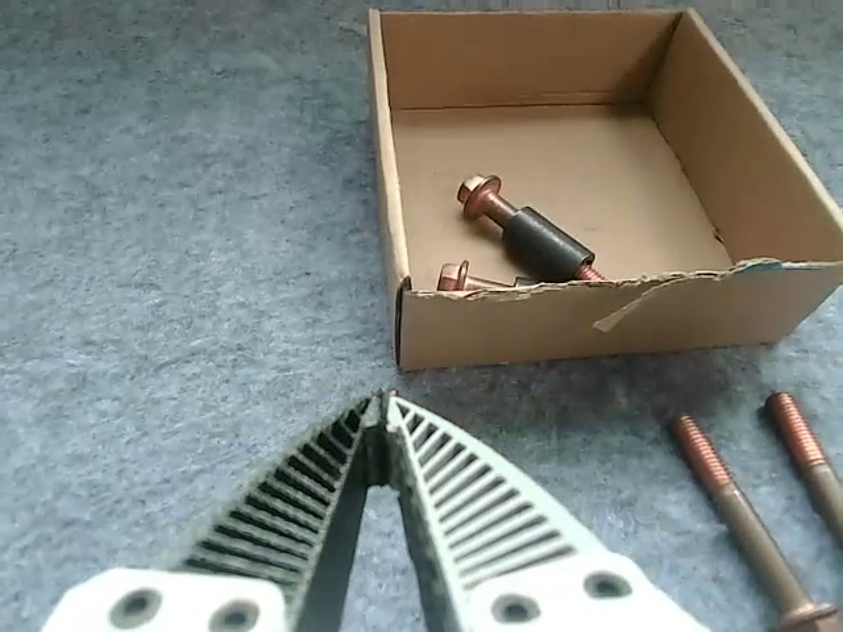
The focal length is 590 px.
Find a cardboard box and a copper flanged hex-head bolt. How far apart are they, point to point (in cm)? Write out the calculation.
Cardboard box: at (619, 124), depth ≈ 30.0 cm
Copper flanged hex-head bolt: at (551, 256), depth ≈ 23.0 cm
Difference across the image ≈ 8.8 cm
Depth difference = 30.0 - 23.0 = 7.0 cm
Distance = sqrt(difference across the image^2 + depth difference^2) = sqrt(8.8^2 + 7.0^2) = 11.2 cm
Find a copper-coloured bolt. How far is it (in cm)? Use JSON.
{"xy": [806, 450], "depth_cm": 19.8}
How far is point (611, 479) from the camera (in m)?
0.196
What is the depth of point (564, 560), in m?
0.081
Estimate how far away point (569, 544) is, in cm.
8.5
